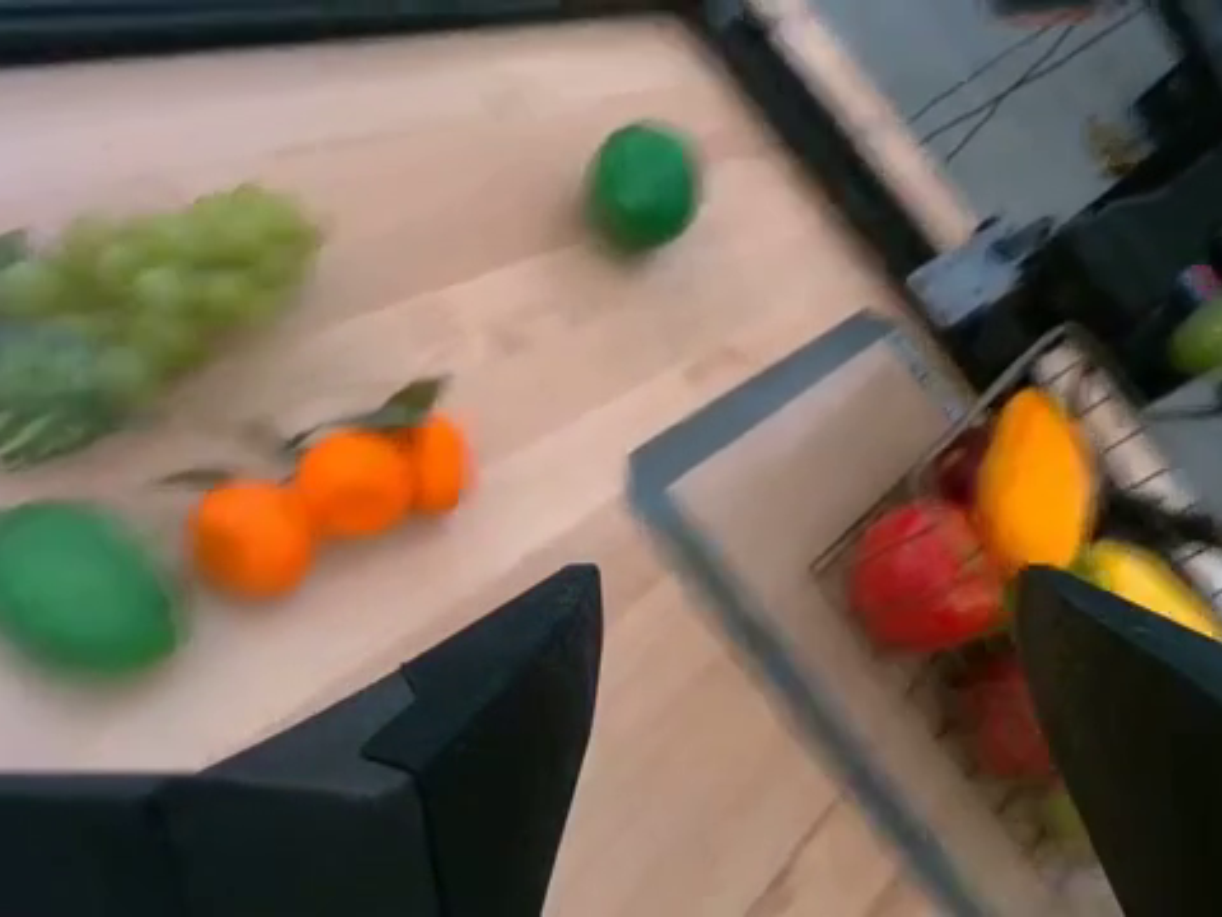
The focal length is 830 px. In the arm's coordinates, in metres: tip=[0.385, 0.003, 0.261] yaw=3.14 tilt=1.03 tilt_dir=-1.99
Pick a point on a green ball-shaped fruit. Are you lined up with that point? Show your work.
Green ball-shaped fruit: pixel (647, 174)
Going straight down, the gripper lands at: (354, 841)
Error right in the picture ≈ 0.065 m
Error up in the picture ≈ 0.341 m
Picture right, in the arm's axes = (cos(yaw), sin(yaw)) = (cos(3.14), sin(3.14)) = (-1.000, 0.002)
Picture up, in the arm's axes = (-sin(yaw), cos(yaw)) = (-0.002, -1.000)
Move = error right × picture right + error up × picture up = 0.065 × (-1.000, 0.002) + 0.341 × (-0.002, -1.000) = (-0.066, -0.341) m
Target = tip + move = (0.385, 0.003) + (-0.066, -0.341) = (0.319, -0.338) m
Distance to move = √((-0.066)² + (-0.341)²) = 0.347 m
Lined up (within 0.02 m)? 0.347 ≥ 0.02, so no
